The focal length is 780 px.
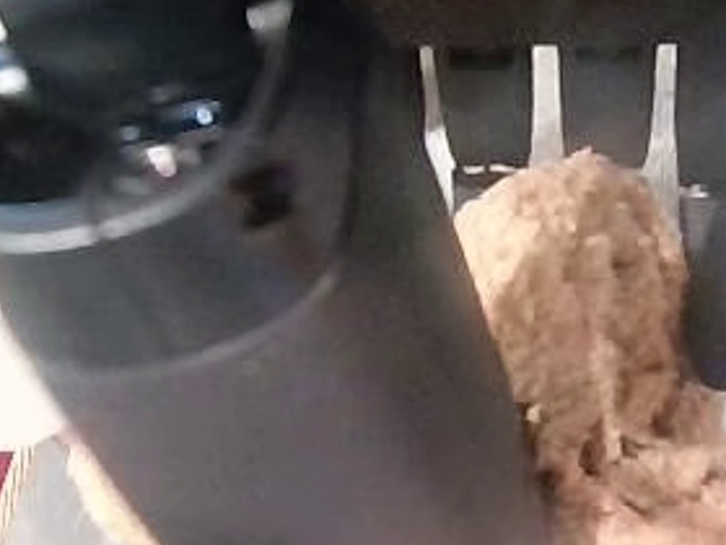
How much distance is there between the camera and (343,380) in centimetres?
6.5

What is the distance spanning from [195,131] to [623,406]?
2.34 inches

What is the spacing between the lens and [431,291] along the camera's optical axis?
0.067 meters

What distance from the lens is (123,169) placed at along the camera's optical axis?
58 millimetres

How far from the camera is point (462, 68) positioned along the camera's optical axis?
4.53 inches

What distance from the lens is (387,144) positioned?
2.40 inches

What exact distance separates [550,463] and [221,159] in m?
0.053

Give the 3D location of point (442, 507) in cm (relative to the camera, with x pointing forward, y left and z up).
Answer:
(7.2, -0.7, -2.1)

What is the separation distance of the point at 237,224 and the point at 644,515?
0.061m

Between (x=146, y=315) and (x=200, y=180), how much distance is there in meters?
0.011

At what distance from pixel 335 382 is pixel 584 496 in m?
0.040

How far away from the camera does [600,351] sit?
0.294 feet

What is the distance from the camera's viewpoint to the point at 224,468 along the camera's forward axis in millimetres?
68

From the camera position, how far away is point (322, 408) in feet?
0.214

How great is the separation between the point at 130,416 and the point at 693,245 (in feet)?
0.235

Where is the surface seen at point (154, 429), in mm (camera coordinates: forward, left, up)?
(66, 16, -12)

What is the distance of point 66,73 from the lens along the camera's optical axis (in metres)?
0.058

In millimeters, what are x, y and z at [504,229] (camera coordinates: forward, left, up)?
(93, -17, 5)
